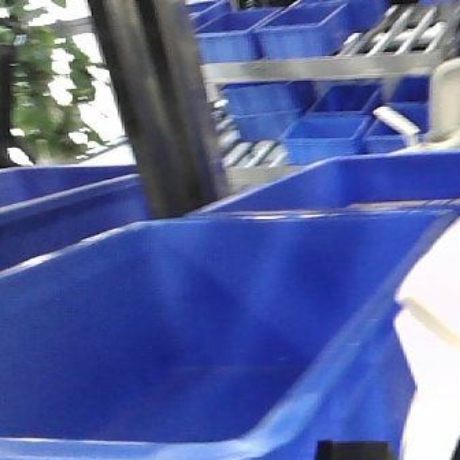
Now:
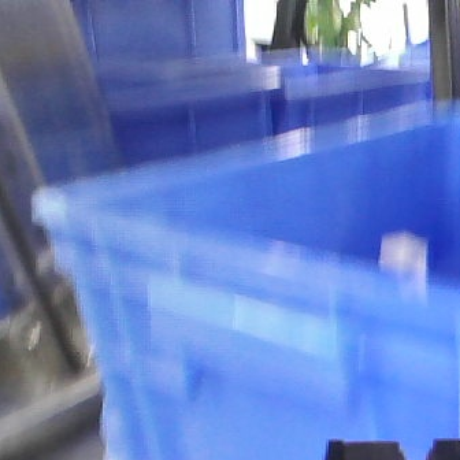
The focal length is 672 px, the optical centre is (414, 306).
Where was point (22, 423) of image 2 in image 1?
out of view
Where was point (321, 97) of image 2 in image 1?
[15, 220]
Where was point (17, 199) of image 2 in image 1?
out of view
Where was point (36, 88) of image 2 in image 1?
out of view
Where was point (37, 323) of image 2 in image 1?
out of view
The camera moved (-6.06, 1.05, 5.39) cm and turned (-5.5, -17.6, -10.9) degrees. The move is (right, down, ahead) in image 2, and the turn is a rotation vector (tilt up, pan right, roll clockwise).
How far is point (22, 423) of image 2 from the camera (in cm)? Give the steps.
In image 1: out of view, so can't triangulate
Depth by eye ≈ 41.9 cm
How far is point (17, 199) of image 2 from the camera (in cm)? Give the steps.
In image 1: out of view, so can't triangulate
Depth by eye ≈ 43.1 cm
